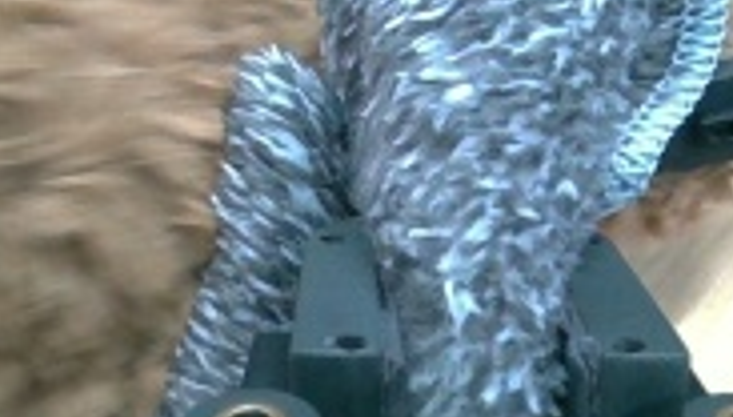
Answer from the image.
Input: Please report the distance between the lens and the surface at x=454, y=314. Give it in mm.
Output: 88
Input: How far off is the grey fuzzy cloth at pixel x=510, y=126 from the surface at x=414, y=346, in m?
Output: 0.026
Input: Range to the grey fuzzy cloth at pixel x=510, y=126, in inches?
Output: 3.8
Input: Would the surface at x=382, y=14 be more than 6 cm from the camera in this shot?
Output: yes
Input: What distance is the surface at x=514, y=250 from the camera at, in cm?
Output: 9.0
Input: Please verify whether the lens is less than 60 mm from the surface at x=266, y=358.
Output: no
